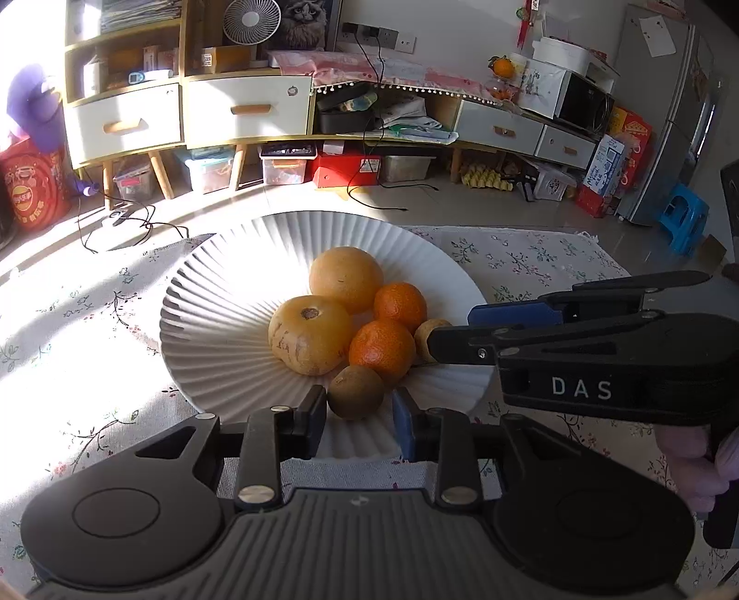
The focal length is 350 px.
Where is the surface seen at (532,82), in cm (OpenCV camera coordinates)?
(78.2, -105.1, 113.8)

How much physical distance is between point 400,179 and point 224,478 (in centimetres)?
123.8

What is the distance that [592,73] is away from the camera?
983 millimetres

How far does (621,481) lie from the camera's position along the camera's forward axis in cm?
5.1

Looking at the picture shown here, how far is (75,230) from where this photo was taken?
78.4 cm

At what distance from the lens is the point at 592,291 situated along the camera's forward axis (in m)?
0.143

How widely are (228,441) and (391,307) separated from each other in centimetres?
13.1

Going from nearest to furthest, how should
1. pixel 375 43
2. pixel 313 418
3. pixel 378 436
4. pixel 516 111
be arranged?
1. pixel 313 418
2. pixel 378 436
3. pixel 375 43
4. pixel 516 111

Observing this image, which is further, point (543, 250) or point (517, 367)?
point (543, 250)

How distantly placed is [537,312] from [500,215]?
1193mm

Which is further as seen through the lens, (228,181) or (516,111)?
(516,111)

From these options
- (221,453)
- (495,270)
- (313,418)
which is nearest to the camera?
(221,453)

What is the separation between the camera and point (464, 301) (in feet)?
0.754

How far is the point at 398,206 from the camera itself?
1089 millimetres

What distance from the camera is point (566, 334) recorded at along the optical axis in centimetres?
10.2

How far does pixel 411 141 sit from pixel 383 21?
52.5cm

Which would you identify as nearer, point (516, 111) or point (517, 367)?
point (517, 367)

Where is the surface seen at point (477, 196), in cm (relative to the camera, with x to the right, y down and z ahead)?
(47.6, -47.9, 126.7)

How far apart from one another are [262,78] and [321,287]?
892 millimetres

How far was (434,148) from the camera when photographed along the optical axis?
1.166 m

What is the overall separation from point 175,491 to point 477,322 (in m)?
0.162

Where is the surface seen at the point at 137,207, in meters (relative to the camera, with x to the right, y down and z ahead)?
(-0.707, -0.347, 0.898)

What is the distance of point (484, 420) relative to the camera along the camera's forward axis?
0.195 m
